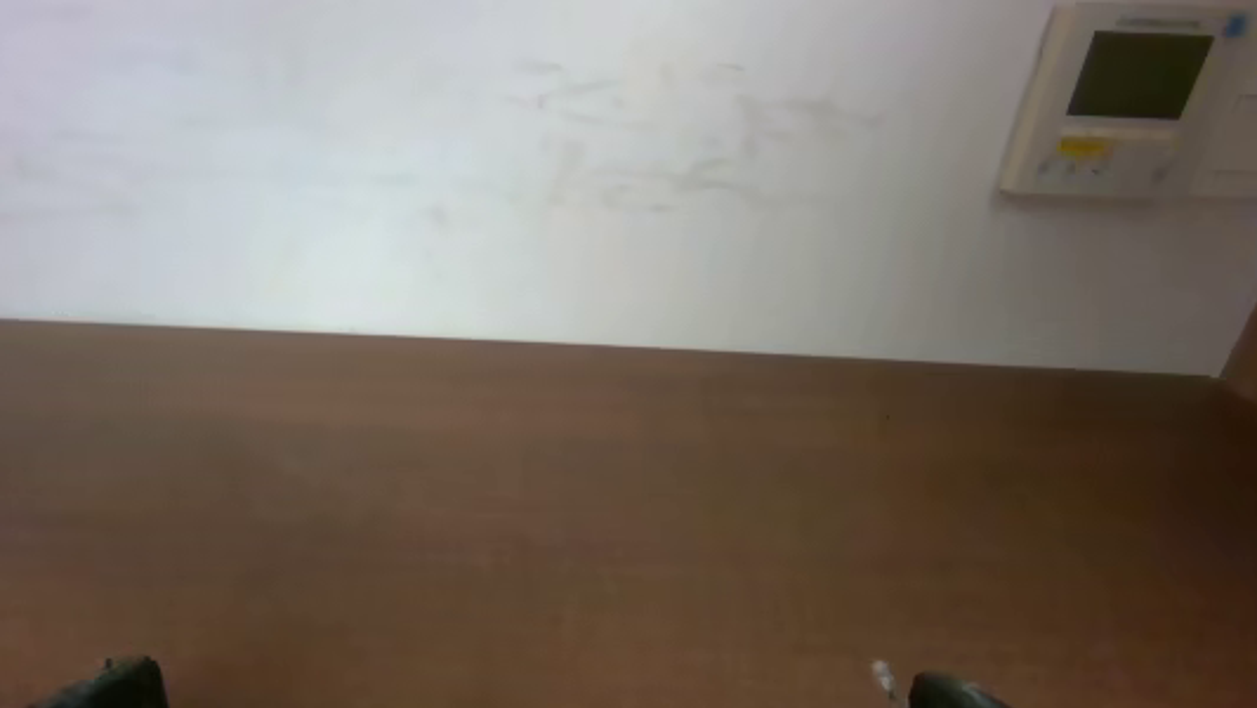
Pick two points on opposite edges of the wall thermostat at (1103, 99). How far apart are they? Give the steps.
Actual size ≈ 14.5 cm
Edge pixels: (1026, 95), (1222, 106)
Apparent size = √((1222 - 1026)² + (106 - 95)²) = 196 px
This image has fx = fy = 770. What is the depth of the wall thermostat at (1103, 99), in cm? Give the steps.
Depth = focal length · actual size / apparent size = 770 · 14.5 / 196 = 57.0 cm
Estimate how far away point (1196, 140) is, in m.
0.564
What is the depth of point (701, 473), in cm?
46.3
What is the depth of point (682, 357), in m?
0.615
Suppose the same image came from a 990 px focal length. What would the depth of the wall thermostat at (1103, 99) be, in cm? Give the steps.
Depth = focal length · actual size / apparent size = 990 · 14.5 / 196 = 73.2 cm
